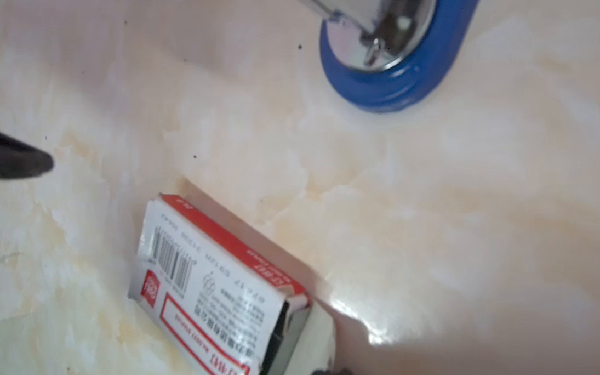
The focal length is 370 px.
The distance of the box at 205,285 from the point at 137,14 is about 12.6 cm.
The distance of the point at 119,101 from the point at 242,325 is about 12.7 cm.
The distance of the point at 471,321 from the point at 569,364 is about 1.8 cm.
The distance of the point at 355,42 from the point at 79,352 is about 20.3 cm.
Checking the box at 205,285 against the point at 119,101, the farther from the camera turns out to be the point at 119,101.
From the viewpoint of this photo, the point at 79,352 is 20.0 cm away.
